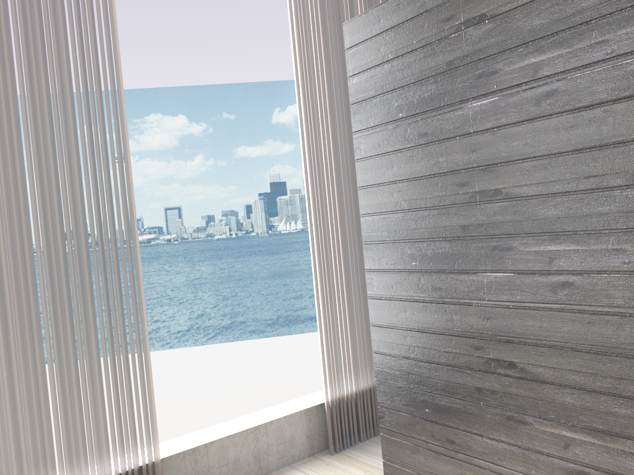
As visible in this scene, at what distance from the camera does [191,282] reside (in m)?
31.0

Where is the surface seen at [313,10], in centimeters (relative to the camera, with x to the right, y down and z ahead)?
(-2, -124, 299)

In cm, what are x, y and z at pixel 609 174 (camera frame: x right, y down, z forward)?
(87, -19, 164)

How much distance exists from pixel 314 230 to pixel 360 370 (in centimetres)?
86

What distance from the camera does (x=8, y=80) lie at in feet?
6.80

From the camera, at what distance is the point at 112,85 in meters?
2.31

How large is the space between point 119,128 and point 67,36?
41cm

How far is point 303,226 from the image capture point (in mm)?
31859

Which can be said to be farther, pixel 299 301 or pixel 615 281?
pixel 299 301

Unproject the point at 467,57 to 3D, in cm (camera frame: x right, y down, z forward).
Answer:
(55, -66, 200)

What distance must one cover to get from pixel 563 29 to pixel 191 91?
31.2 m

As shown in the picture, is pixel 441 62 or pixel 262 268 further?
pixel 262 268

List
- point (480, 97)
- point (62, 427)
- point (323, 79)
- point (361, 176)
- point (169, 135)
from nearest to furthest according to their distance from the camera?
point (480, 97) → point (62, 427) → point (361, 176) → point (323, 79) → point (169, 135)

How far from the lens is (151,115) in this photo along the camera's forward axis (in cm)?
3067

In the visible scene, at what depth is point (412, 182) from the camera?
2254mm

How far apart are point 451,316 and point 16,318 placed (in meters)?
1.66

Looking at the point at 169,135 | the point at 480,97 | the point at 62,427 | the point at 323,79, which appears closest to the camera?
the point at 480,97

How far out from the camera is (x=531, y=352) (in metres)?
1.89

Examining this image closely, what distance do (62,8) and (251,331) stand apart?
3009cm

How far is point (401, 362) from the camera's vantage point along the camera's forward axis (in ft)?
7.85

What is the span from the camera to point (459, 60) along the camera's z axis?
2023mm

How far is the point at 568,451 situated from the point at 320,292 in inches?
58.3

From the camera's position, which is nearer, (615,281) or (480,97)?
(615,281)
